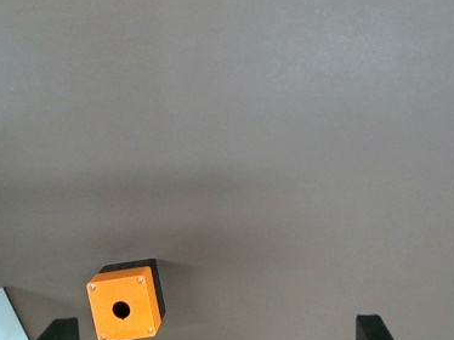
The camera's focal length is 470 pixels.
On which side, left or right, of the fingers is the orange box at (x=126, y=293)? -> For the orange box at (x=126, y=293), it's left.
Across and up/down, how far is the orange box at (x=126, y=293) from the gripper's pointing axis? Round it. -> Move the gripper 13 cm left and 15 cm down.
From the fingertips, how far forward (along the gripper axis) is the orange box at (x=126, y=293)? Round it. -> Close to 38 cm.
